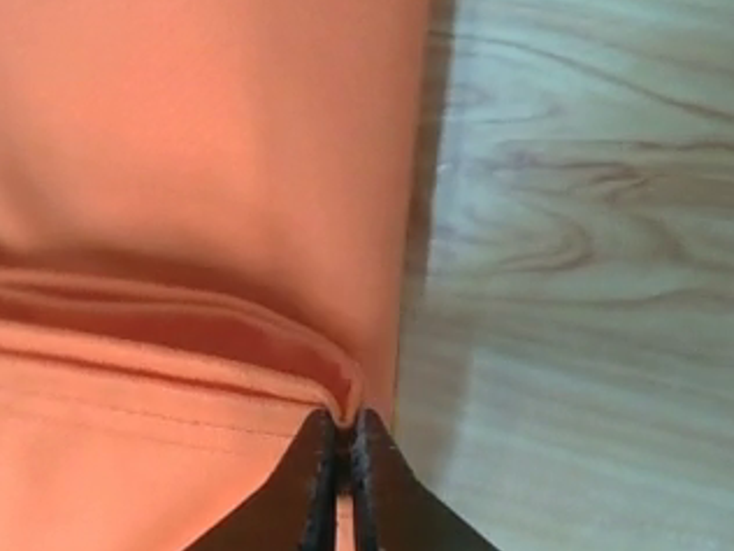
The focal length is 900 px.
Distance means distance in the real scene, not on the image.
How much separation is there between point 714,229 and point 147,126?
0.095 m

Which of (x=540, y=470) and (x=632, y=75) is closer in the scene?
(x=632, y=75)

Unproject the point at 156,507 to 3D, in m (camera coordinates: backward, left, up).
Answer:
(-0.194, 0.046, -0.051)

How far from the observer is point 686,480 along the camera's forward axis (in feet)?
0.510

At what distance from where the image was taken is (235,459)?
17.9 cm

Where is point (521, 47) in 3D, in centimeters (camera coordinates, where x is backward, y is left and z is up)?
(-13.6, -2.3, 3.4)

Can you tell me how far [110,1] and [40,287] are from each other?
2.25 inches

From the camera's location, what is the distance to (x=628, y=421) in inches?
6.10

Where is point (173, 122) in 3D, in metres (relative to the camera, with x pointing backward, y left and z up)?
(-0.156, 0.033, 0.026)

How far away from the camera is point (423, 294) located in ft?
0.521

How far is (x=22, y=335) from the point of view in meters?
0.177

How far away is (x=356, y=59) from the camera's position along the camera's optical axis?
0.467 ft

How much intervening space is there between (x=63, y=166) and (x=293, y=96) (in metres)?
0.048

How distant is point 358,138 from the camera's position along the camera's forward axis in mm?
147

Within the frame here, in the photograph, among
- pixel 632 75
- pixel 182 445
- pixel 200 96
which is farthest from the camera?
pixel 182 445

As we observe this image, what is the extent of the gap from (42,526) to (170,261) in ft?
0.283

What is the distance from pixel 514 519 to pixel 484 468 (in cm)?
1.2

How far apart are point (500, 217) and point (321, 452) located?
49mm

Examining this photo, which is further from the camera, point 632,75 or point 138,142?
point 138,142

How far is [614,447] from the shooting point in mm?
158

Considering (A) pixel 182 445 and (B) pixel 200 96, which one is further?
(A) pixel 182 445

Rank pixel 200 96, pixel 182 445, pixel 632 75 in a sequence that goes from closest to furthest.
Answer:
1. pixel 632 75
2. pixel 200 96
3. pixel 182 445

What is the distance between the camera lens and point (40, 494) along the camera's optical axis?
0.672ft
